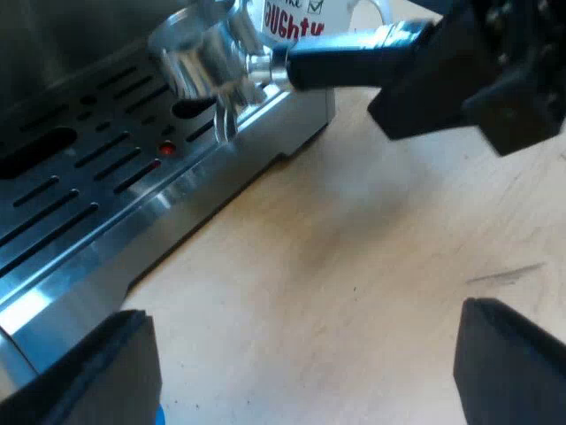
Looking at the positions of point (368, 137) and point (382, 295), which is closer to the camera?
point (382, 295)

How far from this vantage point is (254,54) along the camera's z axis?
0.893ft

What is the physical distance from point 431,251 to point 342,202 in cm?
7.5

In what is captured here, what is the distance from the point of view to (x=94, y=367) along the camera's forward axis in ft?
0.298

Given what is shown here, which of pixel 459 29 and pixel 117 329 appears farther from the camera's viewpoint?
pixel 459 29

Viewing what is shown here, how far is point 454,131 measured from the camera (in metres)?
0.486

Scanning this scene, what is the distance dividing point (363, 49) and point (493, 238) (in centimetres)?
22.5

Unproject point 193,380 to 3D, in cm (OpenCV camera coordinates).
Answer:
(-5.5, 8.7, 30.3)

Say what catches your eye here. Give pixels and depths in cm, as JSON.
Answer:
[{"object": "metal holder", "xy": [199, 53], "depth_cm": 25.5}, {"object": "espresso machine", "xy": [52, 256], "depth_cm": 27.6}, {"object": "white mug", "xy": [301, 19], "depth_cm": 46.0}]

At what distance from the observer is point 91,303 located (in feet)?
0.942

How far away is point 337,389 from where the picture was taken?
311 millimetres

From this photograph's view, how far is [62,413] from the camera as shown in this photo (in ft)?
0.257

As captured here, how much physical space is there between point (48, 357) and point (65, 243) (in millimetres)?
58

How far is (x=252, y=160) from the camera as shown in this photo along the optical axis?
1.221 feet

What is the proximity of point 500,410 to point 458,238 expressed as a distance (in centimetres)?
31.6

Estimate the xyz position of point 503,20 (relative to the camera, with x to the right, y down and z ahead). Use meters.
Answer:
(0.075, -0.072, 0.190)

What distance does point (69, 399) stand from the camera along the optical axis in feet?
0.268

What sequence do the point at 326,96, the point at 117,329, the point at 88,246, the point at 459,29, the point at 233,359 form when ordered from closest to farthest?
the point at 117,329
the point at 459,29
the point at 88,246
the point at 233,359
the point at 326,96
